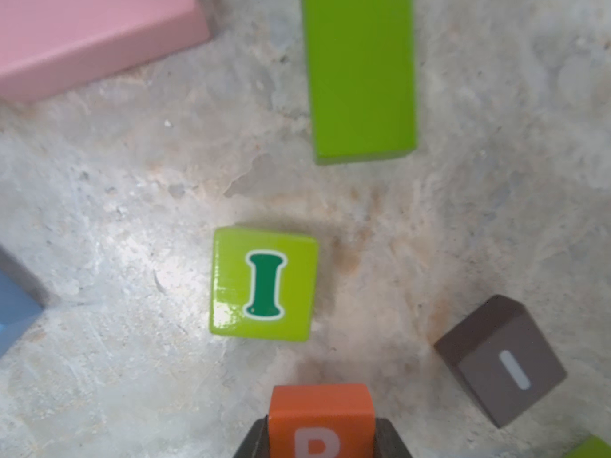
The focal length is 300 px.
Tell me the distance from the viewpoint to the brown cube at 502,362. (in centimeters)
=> 9.7 cm.
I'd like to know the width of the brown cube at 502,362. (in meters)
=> 0.030 m.
